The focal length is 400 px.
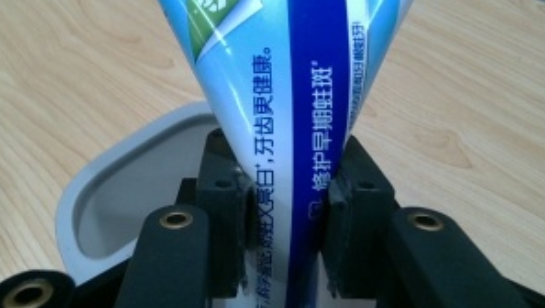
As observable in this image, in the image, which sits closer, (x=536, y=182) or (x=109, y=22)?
(x=536, y=182)

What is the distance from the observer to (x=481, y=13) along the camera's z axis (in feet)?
1.060

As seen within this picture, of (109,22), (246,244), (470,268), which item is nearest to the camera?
(470,268)

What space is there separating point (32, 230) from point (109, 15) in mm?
192

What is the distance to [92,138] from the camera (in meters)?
0.270

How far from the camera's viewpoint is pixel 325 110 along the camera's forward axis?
7.5 centimetres

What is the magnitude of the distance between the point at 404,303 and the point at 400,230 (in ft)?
0.040

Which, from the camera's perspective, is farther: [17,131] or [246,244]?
[17,131]

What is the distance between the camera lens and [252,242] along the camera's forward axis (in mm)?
86

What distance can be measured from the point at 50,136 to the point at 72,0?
14.6cm

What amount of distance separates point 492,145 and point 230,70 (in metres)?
0.242

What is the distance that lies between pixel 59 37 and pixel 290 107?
1.046 feet

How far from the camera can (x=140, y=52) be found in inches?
12.20

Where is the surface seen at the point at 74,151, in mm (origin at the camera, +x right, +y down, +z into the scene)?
(-137, -2, 266)

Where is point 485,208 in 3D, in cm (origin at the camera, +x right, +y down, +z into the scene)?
(12.4, 3.2, 24.3)

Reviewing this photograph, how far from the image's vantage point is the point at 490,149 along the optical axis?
26.2 centimetres

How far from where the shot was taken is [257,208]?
0.083 m

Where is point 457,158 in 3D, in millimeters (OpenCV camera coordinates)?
(116, 3, 259)

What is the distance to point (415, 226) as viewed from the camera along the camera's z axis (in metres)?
0.075

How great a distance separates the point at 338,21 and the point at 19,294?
67 millimetres

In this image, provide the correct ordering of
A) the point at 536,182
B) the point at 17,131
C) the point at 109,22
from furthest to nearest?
the point at 109,22 > the point at 17,131 > the point at 536,182

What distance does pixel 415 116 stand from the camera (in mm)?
275

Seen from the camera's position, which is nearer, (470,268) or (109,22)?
(470,268)
